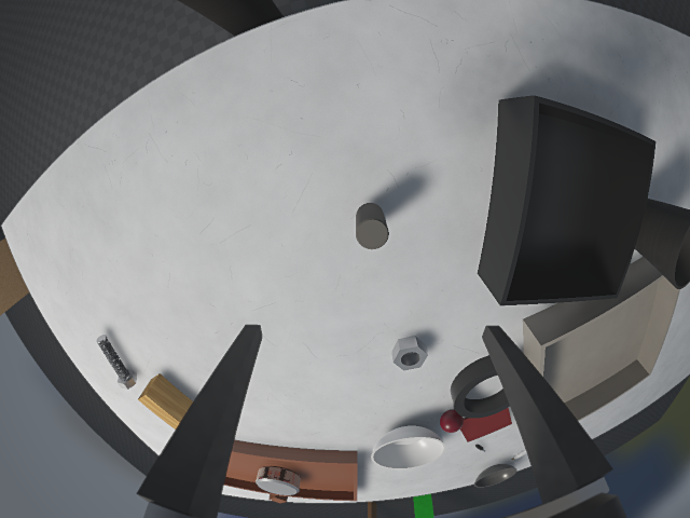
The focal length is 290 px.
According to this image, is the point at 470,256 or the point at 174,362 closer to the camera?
the point at 470,256

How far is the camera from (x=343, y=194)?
0.232 m

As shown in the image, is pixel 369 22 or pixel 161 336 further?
pixel 161 336

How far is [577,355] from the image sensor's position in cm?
30.2

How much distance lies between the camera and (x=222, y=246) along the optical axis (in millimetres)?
256

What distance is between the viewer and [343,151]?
217mm

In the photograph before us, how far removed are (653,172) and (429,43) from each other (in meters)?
0.306

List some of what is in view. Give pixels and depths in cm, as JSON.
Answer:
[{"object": "ball", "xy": [451, 421], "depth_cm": 32.1}, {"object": "cylinder", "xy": [371, 227], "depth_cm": 19.6}, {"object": "bin", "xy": [564, 205], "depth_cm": 22.0}, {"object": "tile", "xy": [485, 425], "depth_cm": 36.4}, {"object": "bowl", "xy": [408, 448], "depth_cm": 38.1}, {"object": "nut", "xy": [410, 358], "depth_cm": 29.6}]

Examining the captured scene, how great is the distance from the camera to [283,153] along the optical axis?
0.719ft

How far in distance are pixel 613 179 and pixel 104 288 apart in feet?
1.990

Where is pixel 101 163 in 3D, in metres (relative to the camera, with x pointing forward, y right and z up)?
(0.221, -0.257, 0.101)

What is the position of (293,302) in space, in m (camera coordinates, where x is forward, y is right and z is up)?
(0.279, -0.050, -0.043)

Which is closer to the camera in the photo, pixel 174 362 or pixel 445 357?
pixel 445 357

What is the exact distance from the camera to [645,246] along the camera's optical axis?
7.07 inches

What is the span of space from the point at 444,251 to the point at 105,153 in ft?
1.165

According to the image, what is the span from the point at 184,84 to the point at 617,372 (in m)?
0.723

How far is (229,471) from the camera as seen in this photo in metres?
0.480

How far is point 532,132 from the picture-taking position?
0.497ft
